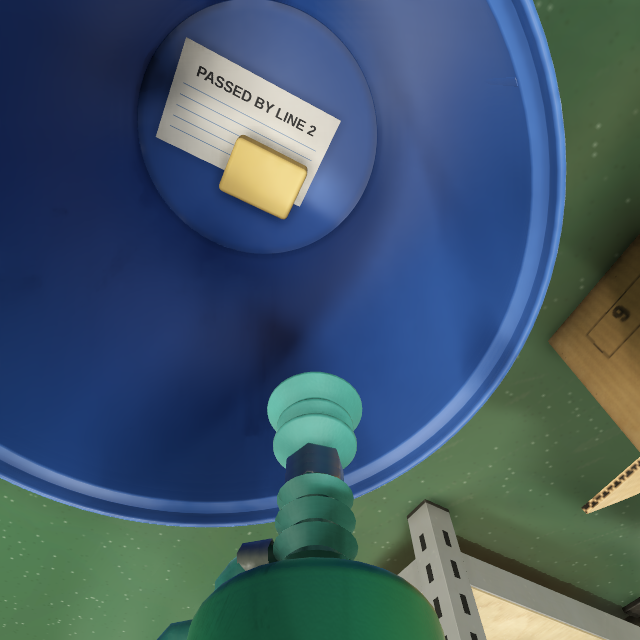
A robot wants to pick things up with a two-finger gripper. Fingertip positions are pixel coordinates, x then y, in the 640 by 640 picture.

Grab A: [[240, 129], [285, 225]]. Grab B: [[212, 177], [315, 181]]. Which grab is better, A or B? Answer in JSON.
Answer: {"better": "B", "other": "blocked"}

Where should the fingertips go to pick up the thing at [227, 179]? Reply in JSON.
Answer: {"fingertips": [[220, 202], [311, 146]]}

